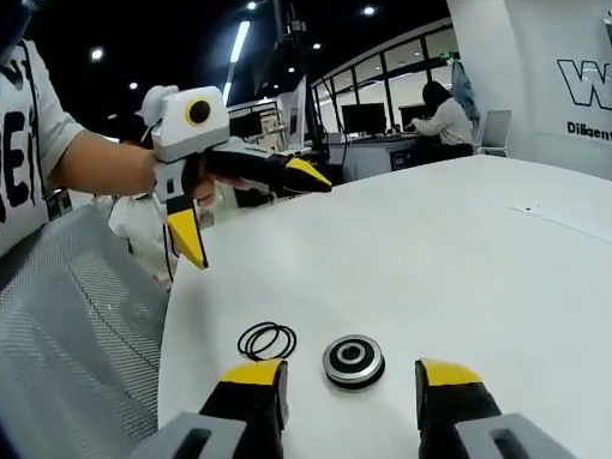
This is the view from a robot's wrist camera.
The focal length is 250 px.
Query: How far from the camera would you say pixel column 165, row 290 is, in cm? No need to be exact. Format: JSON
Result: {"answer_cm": 35}
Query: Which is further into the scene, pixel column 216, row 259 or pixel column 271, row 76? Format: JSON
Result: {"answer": "pixel column 271, row 76"}
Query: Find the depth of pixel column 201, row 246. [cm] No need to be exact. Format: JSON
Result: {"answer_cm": 16}
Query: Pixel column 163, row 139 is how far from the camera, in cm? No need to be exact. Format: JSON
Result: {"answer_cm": 20}
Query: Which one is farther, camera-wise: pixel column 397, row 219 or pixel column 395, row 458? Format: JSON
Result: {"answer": "pixel column 397, row 219"}
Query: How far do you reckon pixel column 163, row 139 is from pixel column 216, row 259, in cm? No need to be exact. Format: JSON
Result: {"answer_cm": 26}
